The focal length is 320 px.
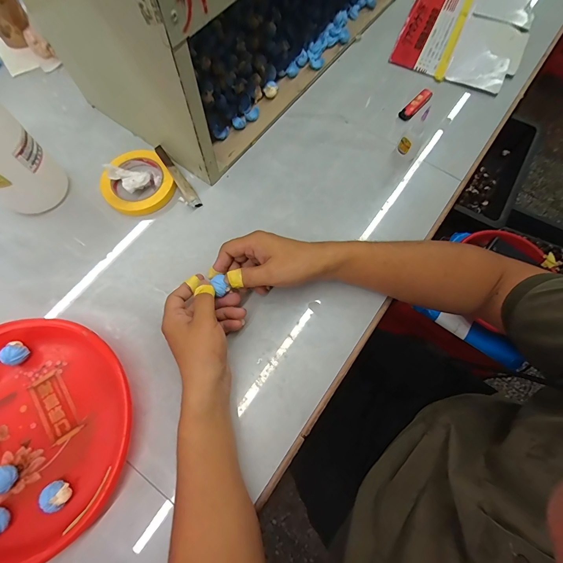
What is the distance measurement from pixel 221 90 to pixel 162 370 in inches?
18.01

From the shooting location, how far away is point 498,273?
394 millimetres

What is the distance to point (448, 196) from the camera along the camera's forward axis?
0.502 m

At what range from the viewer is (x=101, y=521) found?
348 mm

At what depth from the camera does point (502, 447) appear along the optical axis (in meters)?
0.316

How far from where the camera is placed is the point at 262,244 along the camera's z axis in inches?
14.83

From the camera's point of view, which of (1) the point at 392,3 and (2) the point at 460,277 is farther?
(1) the point at 392,3

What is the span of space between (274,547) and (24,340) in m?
0.934

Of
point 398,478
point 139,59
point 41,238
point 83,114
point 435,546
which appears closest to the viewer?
point 435,546

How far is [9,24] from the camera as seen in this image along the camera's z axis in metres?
0.548

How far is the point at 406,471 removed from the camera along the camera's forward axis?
0.386m

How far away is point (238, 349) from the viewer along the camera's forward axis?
0.418m

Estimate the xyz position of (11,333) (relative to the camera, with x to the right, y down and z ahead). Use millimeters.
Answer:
(-337, 66, 395)

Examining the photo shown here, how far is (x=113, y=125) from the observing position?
1.732 feet

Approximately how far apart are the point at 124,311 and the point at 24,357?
0.124 m

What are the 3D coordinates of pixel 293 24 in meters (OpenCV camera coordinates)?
(0.021, -0.468, 0.577)

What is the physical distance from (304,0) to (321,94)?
0.638 feet

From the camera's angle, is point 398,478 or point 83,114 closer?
point 398,478

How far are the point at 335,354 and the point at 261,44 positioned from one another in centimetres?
54.5

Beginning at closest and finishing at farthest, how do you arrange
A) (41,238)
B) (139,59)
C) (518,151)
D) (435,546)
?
(435,546) → (139,59) → (41,238) → (518,151)

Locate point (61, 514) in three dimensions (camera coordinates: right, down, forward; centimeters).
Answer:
(-23.8, 25.2, 34.2)

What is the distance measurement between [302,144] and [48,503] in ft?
1.878

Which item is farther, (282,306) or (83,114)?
(83,114)
